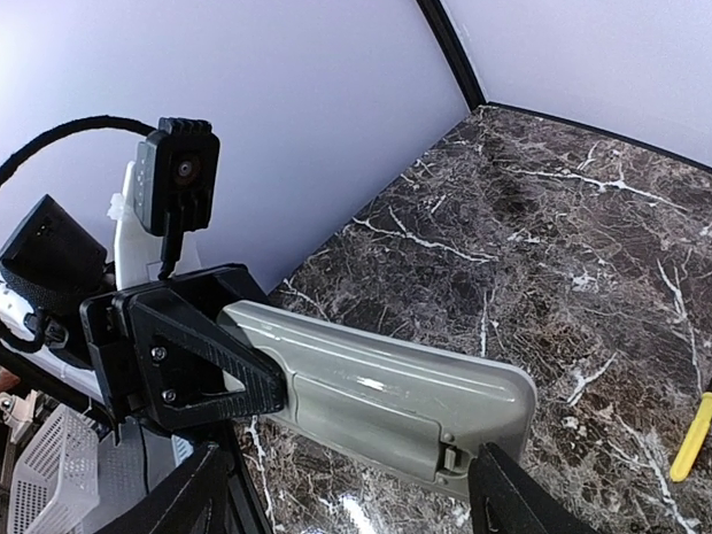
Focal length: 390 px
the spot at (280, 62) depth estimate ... 0.559 m
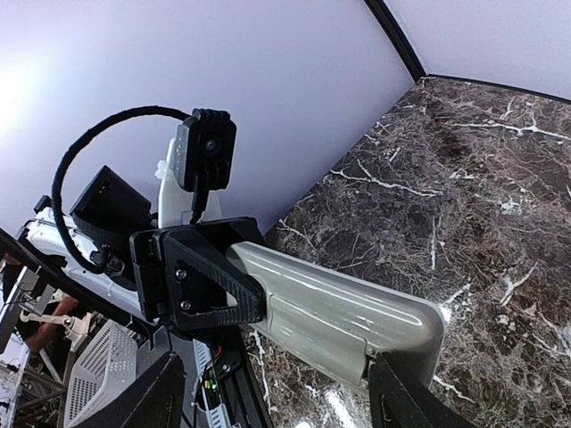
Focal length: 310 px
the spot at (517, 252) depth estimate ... 0.297 m
